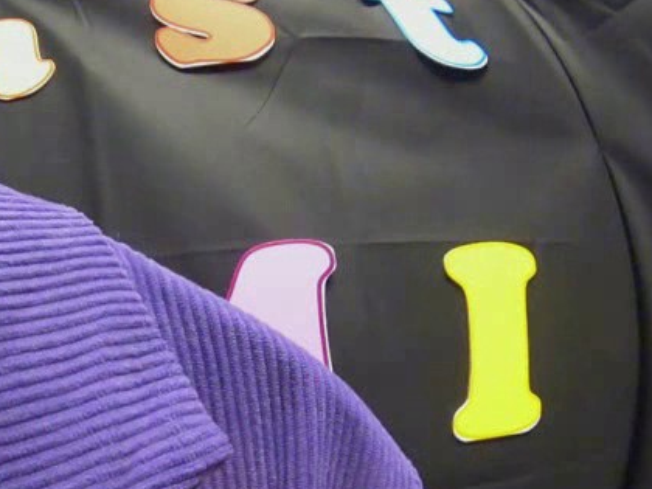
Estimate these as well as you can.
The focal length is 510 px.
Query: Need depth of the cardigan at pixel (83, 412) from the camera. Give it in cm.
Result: ~8.4 centimetres
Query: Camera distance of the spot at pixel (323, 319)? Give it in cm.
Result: ~60.9 centimetres
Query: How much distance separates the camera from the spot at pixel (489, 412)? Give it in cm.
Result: ~63.5 centimetres
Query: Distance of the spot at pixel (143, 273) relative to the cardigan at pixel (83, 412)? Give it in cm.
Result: ~4.8 centimetres
